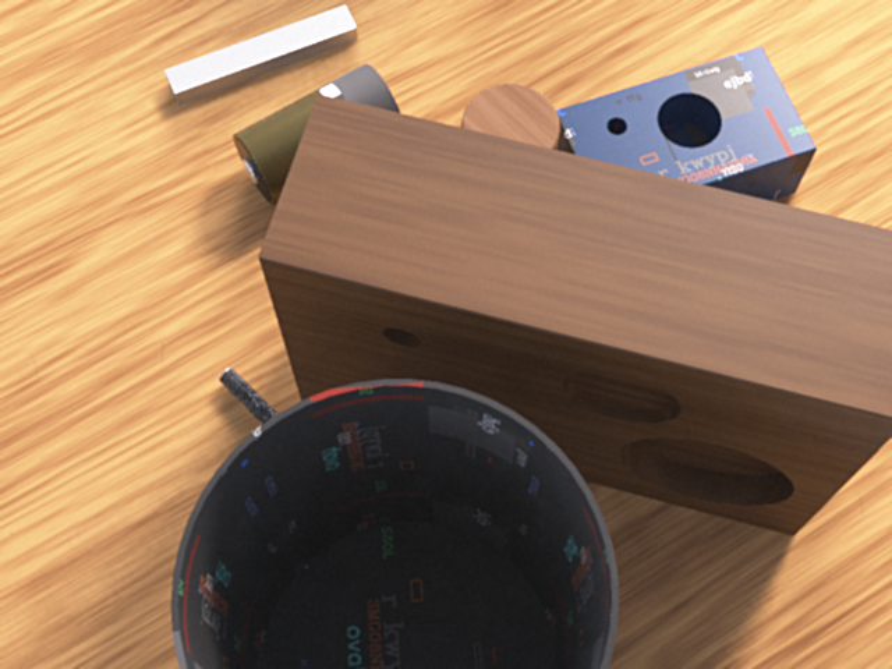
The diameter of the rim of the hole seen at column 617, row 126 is 0.007 metres.
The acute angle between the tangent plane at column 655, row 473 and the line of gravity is 61 deg.
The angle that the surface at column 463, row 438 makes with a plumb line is 1 deg.
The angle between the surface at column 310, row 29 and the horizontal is 0 deg.
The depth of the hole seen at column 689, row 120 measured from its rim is 0.017 metres.
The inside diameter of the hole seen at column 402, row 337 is 0.010 metres.
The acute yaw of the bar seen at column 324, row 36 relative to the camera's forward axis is 66 deg.
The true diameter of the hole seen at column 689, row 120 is 0.020 metres.
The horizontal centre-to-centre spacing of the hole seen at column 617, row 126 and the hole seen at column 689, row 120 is 0.023 metres.
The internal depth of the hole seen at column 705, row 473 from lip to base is 0.009 metres.
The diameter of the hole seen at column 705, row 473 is 0.048 metres.
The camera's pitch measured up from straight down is 23 deg.
